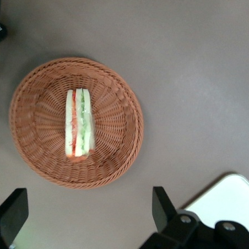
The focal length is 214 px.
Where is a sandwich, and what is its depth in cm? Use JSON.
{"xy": [78, 123], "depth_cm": 41.8}
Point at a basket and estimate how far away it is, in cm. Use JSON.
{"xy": [121, 166], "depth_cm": 47.8}
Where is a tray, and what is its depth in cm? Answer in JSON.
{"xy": [248, 204], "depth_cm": 52.5}
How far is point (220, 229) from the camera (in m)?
0.096
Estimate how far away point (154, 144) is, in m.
0.509
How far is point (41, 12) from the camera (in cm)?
45.3
